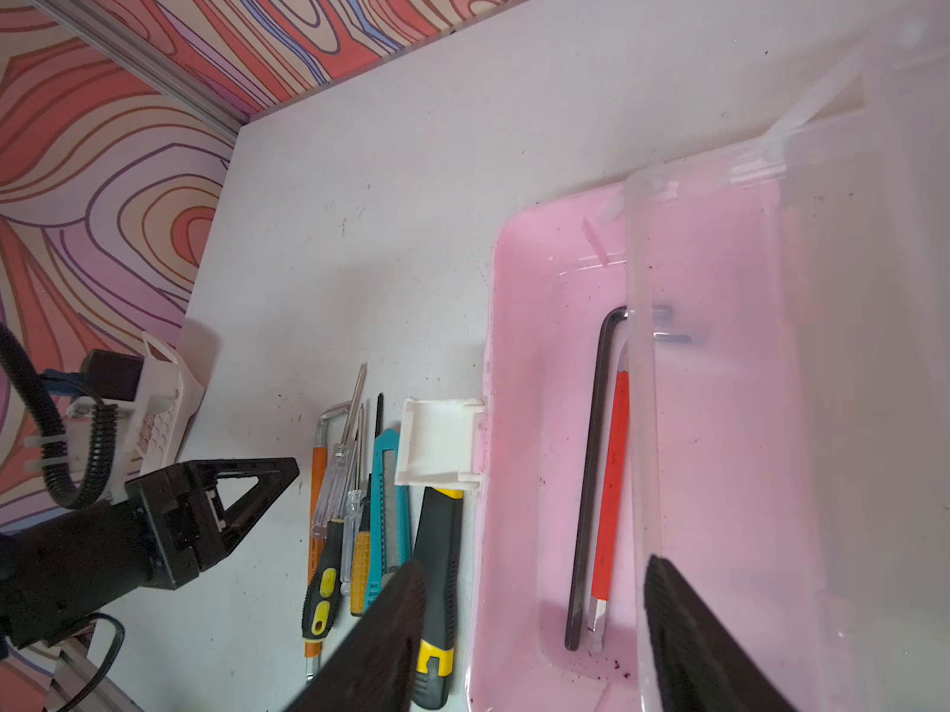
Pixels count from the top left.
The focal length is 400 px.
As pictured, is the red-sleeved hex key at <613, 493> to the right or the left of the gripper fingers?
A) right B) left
A) right
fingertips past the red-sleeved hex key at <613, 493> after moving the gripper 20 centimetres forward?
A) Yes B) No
A) Yes
